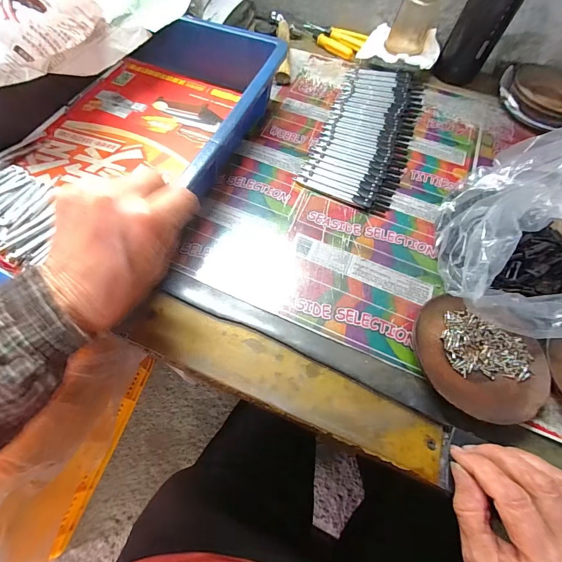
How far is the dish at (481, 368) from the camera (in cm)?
28.0
